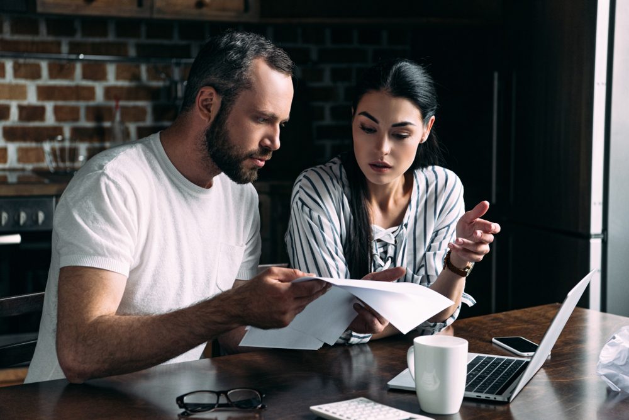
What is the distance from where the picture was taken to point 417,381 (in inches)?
40.3

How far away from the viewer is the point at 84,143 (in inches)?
130

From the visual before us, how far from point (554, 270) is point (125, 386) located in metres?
2.05

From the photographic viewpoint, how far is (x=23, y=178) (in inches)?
114

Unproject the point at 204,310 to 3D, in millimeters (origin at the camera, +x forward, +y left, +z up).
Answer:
(1147, 176, -161)

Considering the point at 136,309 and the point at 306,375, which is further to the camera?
the point at 136,309

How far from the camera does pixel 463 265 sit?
159 centimetres

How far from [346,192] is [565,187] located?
4.07ft

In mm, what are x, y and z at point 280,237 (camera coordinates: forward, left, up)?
(3139, 147, -121)

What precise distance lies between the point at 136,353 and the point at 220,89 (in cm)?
62

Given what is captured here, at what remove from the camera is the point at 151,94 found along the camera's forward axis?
11.1ft

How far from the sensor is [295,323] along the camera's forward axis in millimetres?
1226

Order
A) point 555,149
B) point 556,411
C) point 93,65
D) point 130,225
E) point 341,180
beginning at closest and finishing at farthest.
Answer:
point 556,411
point 130,225
point 341,180
point 555,149
point 93,65

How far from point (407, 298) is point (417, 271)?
0.67 meters

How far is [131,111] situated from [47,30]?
50cm

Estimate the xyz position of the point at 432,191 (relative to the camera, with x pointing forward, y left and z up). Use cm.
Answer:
(189, -31, 5)

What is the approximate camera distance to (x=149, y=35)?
338 cm

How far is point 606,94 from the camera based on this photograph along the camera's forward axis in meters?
2.54

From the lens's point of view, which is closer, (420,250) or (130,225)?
(130,225)

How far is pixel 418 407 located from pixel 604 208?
5.97ft

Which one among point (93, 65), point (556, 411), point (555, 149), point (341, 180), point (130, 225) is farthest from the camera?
point (93, 65)

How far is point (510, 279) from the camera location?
10.0 ft
